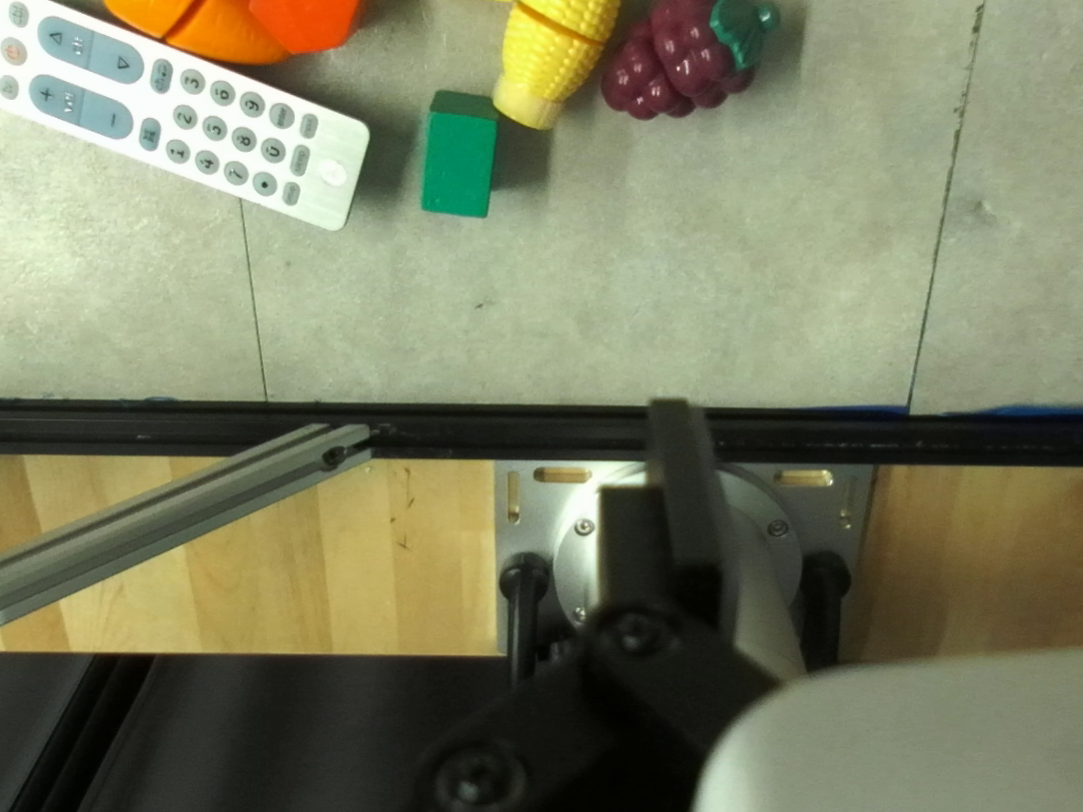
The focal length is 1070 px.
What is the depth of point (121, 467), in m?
0.529
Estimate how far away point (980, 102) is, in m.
0.442
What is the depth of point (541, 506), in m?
0.535
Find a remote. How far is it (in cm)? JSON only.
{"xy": [93, 80], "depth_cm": 41.7}
